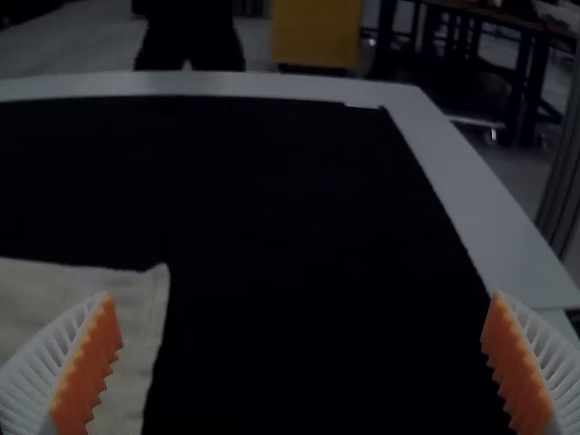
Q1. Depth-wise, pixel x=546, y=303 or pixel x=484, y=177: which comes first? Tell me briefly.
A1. It's pixel x=546, y=303.

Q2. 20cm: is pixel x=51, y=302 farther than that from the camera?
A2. Yes

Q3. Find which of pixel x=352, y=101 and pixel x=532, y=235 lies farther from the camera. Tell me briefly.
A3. Pixel x=352, y=101 is the farther one.

